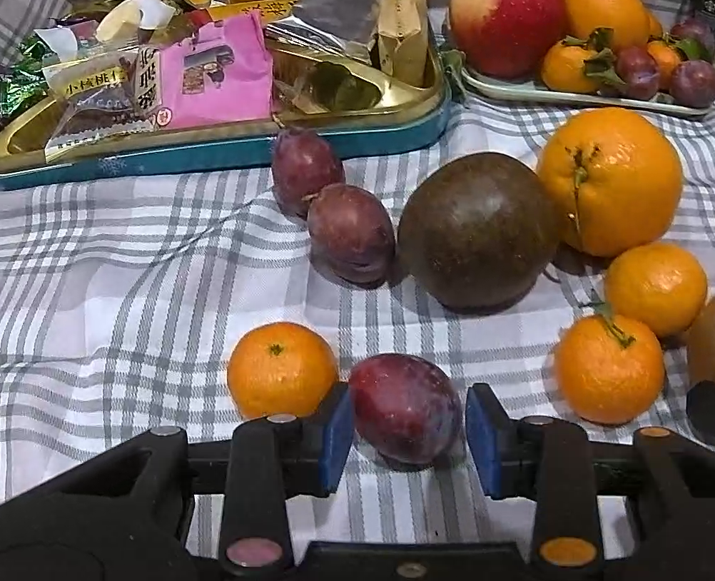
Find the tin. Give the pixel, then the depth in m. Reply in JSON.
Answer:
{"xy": [209, 153], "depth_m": 0.269}

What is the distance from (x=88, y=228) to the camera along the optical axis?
26.3 centimetres

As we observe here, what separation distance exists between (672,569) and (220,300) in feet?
0.673

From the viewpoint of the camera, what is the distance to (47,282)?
24.0 centimetres

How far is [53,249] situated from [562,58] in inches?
12.50

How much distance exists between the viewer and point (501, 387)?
0.199m

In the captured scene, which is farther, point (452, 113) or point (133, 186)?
point (452, 113)

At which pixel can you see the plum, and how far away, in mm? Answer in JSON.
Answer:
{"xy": [404, 407], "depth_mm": 156}

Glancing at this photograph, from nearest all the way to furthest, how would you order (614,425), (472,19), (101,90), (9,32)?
(614,425) → (101,90) → (472,19) → (9,32)

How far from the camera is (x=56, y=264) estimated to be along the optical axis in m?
0.247

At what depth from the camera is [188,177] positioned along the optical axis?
10.74 inches

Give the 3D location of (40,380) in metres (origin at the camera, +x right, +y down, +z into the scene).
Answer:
(-0.141, 0.040, 0.204)

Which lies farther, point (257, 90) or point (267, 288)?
point (257, 90)

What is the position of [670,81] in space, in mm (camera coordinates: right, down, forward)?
(209, -142, 295)

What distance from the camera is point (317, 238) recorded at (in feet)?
0.725

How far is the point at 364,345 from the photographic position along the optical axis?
0.213m

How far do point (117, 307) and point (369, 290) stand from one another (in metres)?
0.114

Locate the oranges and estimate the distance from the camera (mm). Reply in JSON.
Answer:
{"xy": [611, 179], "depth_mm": 191}

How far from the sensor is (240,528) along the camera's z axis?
68 millimetres

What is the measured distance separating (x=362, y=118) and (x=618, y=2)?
20.3 cm
